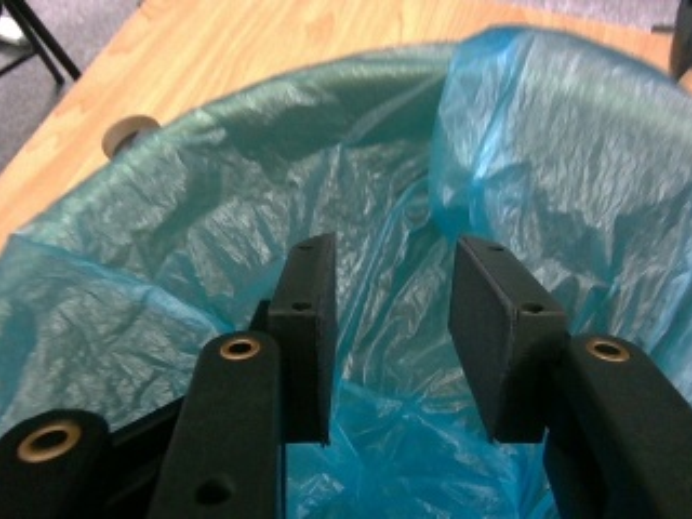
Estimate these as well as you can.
Which lies at a shorter distance from the camera: the point at (128,42) or the point at (522,111)?
1. the point at (522,111)
2. the point at (128,42)
-> 1. the point at (522,111)
Range to the liner @ (587,184)?
1. 8 inches
2. 5 inches
-> 2. 5 inches
Is the camera more than 2 inches away from the point at (396,50)?
1. Yes
2. No
-> 1. Yes
Does the point at (297,152) fall at a range of less than 2.4 inches from the camera?
1. No
2. Yes
-> 1. No
Who's farther from the camera here, the point at (517,128) or the point at (243,78)?
1. the point at (517,128)
2. the point at (243,78)
-> 2. the point at (243,78)
distance camera the point at (641,122)
1. 2 inches
2. 5 inches
3. 3 inches
4. 1 inch
-> 2. 5 inches
